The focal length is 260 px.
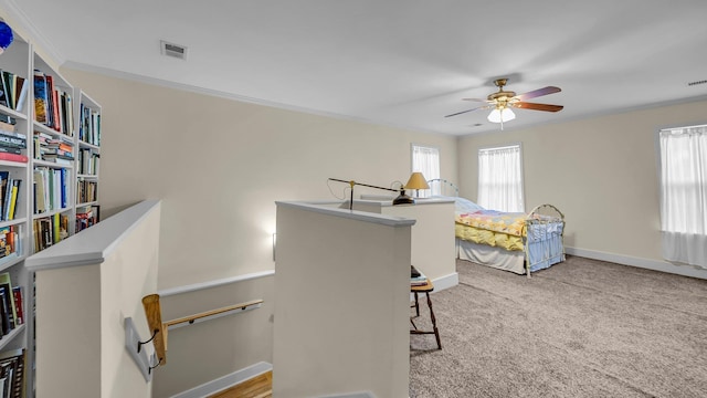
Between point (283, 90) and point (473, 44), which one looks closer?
point (473, 44)

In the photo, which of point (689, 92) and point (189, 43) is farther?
point (689, 92)

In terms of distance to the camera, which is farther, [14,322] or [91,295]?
[14,322]

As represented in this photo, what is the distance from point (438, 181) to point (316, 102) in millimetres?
3470

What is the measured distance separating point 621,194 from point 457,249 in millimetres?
2614

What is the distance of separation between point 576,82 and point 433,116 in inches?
73.3

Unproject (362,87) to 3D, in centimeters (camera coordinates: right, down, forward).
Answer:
(11, -129, 308)

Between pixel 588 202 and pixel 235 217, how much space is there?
564 centimetres

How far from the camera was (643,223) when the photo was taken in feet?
13.1

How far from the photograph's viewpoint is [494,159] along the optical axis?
5.72 m

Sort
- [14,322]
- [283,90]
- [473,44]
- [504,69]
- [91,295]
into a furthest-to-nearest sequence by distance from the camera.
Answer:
1. [283,90]
2. [504,69]
3. [473,44]
4. [14,322]
5. [91,295]

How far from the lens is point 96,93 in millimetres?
2586

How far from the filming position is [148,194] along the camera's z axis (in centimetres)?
283

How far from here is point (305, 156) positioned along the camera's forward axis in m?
3.92

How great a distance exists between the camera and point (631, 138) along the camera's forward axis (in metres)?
4.06

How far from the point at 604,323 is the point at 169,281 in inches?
175

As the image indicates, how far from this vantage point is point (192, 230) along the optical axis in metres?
3.09

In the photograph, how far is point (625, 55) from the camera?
91.0 inches

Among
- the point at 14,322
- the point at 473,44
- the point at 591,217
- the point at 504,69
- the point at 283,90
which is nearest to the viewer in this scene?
the point at 14,322

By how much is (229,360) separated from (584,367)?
11.6 feet

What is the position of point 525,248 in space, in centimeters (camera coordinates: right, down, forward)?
(245, 70, 377)

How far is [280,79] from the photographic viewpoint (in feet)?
9.29

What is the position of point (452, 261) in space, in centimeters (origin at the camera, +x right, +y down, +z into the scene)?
(131, 82, 349)
